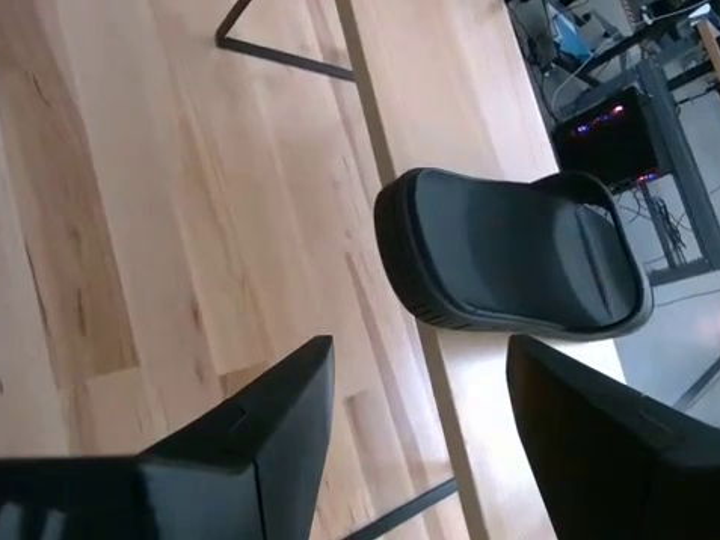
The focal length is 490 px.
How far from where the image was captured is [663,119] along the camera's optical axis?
2.415 m

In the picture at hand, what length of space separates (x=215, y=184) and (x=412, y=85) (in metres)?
0.162

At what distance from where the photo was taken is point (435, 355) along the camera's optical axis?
0.802 feet

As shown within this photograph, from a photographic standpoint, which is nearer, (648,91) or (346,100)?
(346,100)

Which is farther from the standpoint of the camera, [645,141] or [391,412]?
[645,141]

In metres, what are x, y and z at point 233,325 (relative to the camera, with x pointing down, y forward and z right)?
(0.038, 0.340, -0.087)

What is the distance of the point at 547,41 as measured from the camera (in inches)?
113.56

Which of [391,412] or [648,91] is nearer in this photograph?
[391,412]

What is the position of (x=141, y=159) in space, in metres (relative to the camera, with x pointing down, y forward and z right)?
(-0.075, 0.334, -0.147)

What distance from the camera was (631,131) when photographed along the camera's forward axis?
2.450m

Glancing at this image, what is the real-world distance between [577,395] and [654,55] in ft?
11.371

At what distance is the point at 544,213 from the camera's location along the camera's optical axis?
293 mm

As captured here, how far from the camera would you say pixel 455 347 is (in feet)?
0.816

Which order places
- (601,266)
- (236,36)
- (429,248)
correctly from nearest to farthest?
(429,248), (601,266), (236,36)

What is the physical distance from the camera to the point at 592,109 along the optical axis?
2.605 meters

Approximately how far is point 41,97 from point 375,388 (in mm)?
306

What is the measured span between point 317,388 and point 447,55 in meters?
0.305

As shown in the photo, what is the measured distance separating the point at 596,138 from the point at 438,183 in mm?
2745

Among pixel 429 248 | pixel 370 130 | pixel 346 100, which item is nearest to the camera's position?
pixel 429 248

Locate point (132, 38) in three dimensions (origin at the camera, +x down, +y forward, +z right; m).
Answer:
(-0.167, 0.357, -0.164)

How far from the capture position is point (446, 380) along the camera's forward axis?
0.786ft

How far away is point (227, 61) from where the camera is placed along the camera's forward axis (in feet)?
1.325

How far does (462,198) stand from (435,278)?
0.053 meters
